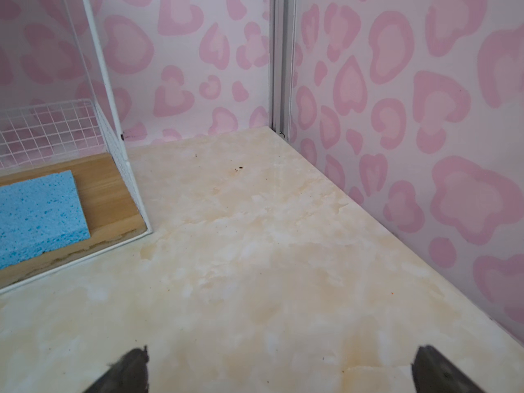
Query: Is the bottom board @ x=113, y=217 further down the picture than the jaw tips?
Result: No
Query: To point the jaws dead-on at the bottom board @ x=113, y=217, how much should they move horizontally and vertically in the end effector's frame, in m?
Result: Left by 0.169 m / down by 0.050 m
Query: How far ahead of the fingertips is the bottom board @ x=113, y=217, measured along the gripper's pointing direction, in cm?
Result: About 18.9 cm
